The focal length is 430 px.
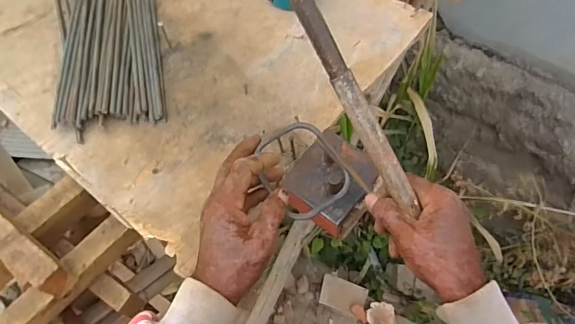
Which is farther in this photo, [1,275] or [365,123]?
[1,275]

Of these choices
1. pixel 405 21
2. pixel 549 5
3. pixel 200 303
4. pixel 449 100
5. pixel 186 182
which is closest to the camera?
pixel 200 303

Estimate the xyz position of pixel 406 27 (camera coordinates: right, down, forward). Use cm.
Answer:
(17.2, -19.4, 61.7)

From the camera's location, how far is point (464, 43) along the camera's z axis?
132.8 centimetres

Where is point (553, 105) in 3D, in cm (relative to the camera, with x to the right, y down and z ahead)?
(77.4, -16.4, 124.0)

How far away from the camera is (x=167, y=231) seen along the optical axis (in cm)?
50.6

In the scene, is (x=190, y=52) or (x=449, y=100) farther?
(x=449, y=100)

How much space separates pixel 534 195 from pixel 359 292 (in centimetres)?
61.6

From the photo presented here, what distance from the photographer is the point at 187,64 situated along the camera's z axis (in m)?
0.62

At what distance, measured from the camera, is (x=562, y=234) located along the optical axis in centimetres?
144.7

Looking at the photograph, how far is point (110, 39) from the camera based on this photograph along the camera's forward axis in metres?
0.64

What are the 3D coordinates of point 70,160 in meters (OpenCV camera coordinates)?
(-0.284, -0.003, 0.560)

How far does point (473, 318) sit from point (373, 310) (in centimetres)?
108.3

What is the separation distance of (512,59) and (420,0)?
40.4cm

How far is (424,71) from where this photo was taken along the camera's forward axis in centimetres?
130.0

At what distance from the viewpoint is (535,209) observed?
1.31m

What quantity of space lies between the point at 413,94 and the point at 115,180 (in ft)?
3.21

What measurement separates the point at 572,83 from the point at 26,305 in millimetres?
1395

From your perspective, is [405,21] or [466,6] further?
[466,6]

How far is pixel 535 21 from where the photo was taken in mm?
1149

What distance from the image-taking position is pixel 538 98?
4.146ft

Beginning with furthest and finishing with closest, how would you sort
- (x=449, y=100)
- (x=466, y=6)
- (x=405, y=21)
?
(x=449, y=100) → (x=466, y=6) → (x=405, y=21)

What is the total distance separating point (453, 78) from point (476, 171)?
40.6 centimetres
